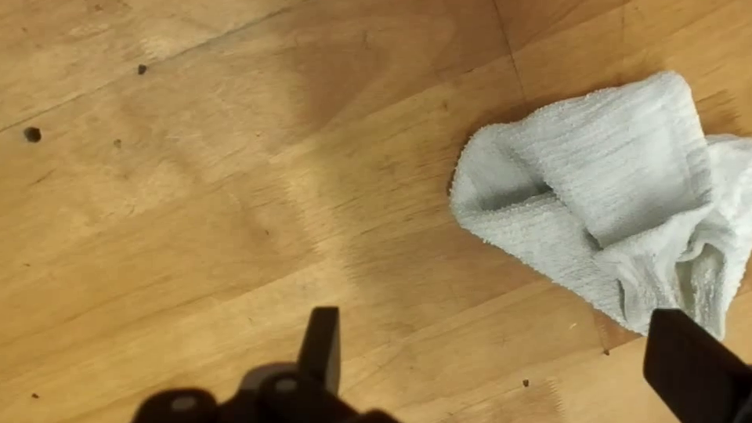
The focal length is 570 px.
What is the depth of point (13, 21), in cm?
32.7
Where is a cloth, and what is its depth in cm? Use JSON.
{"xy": [612, 175], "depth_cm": 34.8}
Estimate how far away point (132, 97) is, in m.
0.345
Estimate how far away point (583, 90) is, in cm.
37.3
